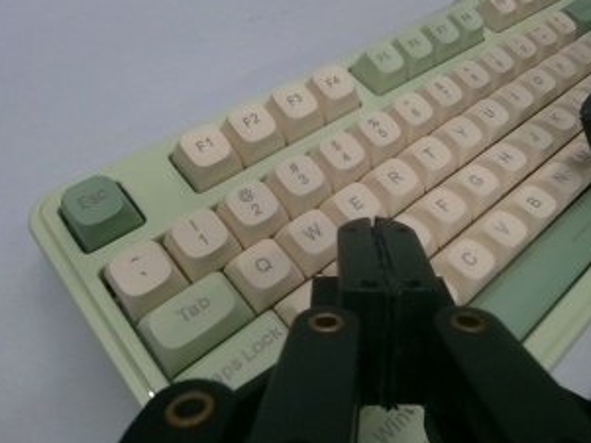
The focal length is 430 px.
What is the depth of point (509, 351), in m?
0.062
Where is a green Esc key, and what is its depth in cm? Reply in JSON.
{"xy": [101, 214], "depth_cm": 12.4}
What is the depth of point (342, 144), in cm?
15.2
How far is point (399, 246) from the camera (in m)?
0.088
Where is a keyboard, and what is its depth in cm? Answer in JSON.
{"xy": [425, 136], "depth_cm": 16.8}
